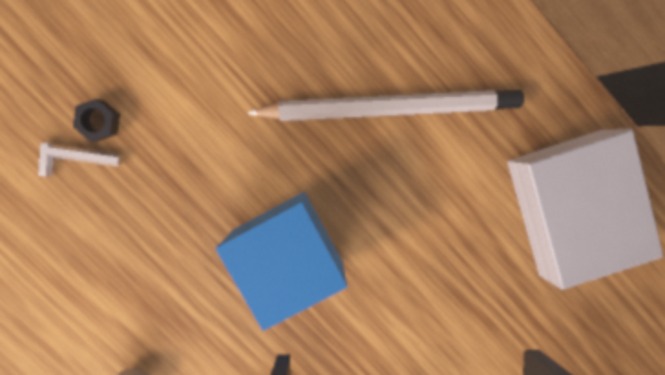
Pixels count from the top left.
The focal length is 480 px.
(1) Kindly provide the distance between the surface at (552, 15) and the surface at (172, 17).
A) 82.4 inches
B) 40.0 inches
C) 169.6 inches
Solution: B
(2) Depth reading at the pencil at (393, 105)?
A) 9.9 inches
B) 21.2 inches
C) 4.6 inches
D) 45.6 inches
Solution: A
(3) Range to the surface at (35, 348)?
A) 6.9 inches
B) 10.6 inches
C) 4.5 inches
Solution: B
